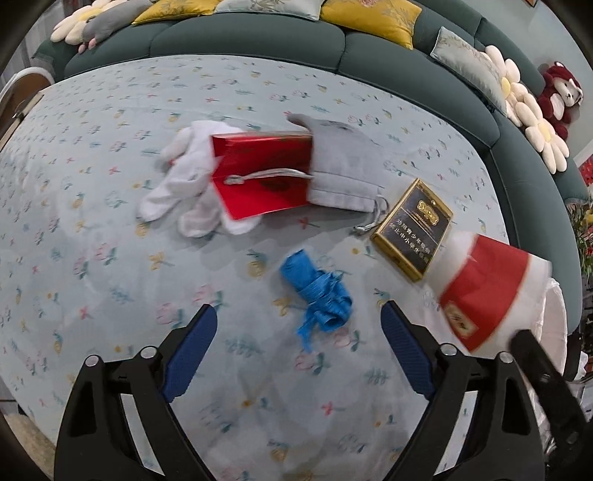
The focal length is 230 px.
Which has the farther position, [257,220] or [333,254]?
[333,254]

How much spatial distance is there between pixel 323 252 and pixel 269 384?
100mm

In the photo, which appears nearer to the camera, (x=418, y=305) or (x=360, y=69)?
(x=418, y=305)

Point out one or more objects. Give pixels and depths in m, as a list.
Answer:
- white glove [181,189]: 0.146 m
- crumpled blue wrapper [319,292]: 0.137 m
- grey drawstring pouch [345,170]: 0.152 m
- red envelope [263,181]: 0.153 m
- floral tablecloth [111,259]: 0.132 m

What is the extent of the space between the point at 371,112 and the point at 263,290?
0.26 metres

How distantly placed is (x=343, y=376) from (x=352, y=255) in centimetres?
8.9

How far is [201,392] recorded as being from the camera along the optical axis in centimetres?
11.2

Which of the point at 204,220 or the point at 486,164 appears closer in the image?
the point at 204,220

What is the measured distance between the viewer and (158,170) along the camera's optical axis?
169 mm

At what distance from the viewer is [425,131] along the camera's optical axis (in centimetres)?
27.0

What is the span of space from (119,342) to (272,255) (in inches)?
5.18

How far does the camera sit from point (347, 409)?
0.12 metres

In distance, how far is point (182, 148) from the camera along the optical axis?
0.16 meters

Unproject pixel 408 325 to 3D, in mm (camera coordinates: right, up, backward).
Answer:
(48, -37, -86)

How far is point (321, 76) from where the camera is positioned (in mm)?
277

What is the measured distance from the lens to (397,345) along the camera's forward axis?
89mm

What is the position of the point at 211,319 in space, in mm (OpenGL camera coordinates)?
(-43, -39, -102)

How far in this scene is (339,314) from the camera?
5.29 inches
